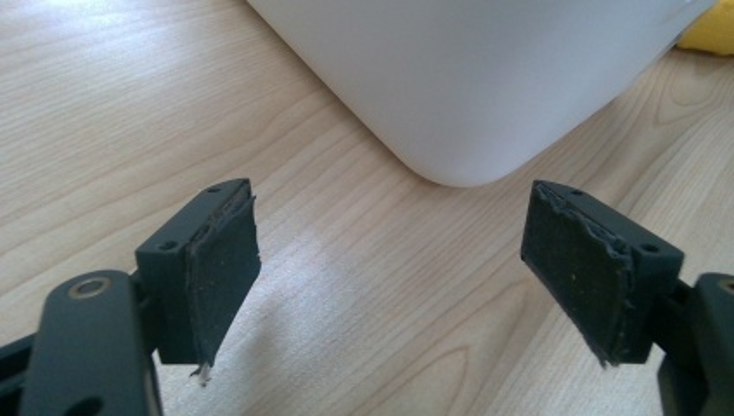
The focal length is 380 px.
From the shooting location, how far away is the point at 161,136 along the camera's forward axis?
16.0 centimetres

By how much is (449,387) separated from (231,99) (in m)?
0.151

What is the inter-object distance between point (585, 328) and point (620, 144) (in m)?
0.154

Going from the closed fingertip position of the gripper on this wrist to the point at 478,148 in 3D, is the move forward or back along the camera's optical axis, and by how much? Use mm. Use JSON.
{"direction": "forward", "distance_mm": 25}

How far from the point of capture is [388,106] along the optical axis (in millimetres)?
144

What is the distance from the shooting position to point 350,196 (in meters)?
0.158

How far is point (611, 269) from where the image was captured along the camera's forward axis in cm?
7.4

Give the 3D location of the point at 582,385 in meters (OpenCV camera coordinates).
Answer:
(0.076, 0.063, 0.132)

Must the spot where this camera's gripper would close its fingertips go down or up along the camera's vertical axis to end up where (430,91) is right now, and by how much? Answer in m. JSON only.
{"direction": "up", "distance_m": 0.034}

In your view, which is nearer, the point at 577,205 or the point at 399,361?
the point at 577,205

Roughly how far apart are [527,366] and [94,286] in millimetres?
132

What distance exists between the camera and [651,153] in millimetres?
197

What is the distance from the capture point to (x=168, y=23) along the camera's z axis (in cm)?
19.4

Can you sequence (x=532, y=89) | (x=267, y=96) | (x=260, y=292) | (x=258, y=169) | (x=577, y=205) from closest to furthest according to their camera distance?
(x=577, y=205), (x=532, y=89), (x=260, y=292), (x=258, y=169), (x=267, y=96)

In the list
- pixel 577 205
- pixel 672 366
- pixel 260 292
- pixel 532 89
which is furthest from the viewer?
pixel 260 292

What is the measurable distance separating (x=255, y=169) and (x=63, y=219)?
71mm

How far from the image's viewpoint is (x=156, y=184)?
5.83 inches

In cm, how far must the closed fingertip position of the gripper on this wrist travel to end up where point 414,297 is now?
5.2

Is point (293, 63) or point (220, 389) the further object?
point (293, 63)

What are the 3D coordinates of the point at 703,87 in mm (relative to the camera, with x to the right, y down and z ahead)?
(209, -75, 232)

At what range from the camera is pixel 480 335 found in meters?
0.137

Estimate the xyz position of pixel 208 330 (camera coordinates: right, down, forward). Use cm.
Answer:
(-3.3, 2.5, 7.8)

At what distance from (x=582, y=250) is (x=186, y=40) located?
200 mm

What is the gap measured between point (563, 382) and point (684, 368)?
0.077 meters

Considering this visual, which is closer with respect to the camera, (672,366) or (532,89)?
(672,366)

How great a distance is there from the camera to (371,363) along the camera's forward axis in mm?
127

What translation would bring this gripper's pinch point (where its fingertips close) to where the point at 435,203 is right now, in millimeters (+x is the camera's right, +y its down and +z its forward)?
(25, 3, 55)
